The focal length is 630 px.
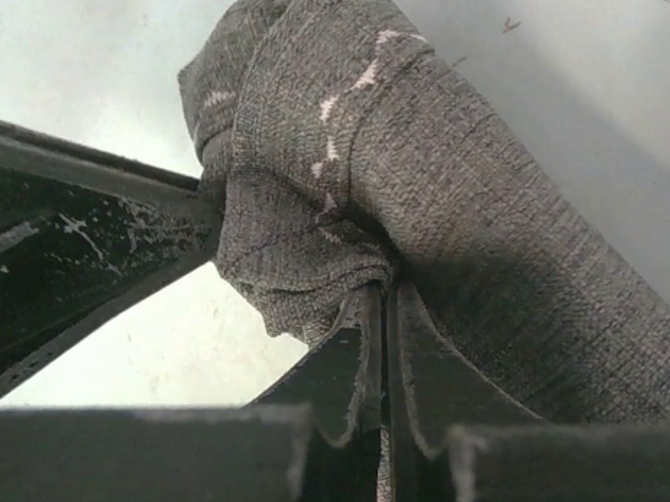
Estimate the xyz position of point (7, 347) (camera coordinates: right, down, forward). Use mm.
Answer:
(-59, 18, 120)

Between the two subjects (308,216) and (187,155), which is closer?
(308,216)

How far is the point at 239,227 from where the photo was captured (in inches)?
5.17

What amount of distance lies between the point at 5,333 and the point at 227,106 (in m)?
0.063

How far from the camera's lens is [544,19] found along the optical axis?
5.56 inches

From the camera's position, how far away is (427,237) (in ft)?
0.405

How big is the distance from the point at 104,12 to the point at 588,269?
0.202 metres

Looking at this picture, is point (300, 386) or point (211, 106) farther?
point (211, 106)

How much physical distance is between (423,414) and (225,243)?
0.069 m

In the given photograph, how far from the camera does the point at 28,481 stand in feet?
0.109

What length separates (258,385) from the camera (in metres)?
0.191

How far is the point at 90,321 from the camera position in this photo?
12.6cm

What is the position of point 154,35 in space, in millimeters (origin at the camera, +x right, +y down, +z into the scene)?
(-63, -75, 220)

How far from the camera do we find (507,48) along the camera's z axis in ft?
0.481

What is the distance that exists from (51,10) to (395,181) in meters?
0.200

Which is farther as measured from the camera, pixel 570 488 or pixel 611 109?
pixel 611 109

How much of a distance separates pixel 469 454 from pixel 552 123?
12.3 cm

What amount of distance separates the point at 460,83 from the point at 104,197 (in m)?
0.074

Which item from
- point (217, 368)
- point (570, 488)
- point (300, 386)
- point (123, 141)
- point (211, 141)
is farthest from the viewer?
point (123, 141)

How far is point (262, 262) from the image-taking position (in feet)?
0.426

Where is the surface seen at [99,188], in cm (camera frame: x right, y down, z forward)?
(-4.4, -1.2, 12.2)

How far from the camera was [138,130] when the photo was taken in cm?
22.4

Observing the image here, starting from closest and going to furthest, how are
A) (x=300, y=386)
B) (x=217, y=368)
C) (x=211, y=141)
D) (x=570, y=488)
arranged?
(x=570, y=488), (x=300, y=386), (x=211, y=141), (x=217, y=368)
